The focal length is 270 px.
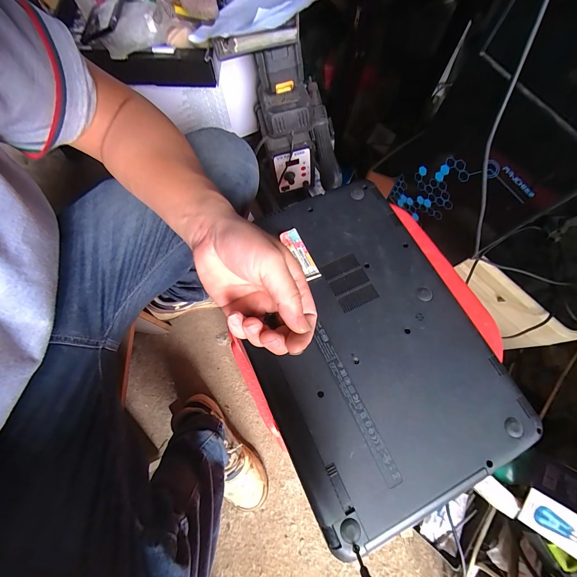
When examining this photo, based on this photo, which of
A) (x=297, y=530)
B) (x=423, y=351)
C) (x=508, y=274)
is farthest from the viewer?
(x=297, y=530)

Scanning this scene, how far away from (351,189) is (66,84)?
28.8 centimetres

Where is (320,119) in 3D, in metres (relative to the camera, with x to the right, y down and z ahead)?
(0.069, -0.358, 0.571)

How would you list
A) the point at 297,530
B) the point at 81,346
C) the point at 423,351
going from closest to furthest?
1. the point at 423,351
2. the point at 81,346
3. the point at 297,530

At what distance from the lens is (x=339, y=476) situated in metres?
0.243

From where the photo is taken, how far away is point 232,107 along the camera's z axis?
65.4 cm

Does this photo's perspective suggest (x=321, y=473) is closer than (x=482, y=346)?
Yes

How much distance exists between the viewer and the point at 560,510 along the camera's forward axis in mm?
390

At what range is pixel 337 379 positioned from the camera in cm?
26.8

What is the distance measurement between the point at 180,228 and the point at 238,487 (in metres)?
0.612

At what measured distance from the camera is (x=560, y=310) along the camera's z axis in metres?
0.445

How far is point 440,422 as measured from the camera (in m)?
0.256

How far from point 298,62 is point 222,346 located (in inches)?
25.73

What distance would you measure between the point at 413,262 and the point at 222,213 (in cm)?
21.4

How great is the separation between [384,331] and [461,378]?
0.085 meters

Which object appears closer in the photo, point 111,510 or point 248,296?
point 248,296

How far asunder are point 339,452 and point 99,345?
33.5cm

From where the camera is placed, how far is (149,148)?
258 mm

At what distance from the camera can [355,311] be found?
11.32 inches

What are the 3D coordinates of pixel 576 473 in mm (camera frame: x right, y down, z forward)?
(453, 292, 425)

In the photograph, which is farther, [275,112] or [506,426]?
[275,112]

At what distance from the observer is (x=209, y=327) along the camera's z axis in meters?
0.773

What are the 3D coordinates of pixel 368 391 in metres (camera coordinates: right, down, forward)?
(0.079, 0.101, 0.265)
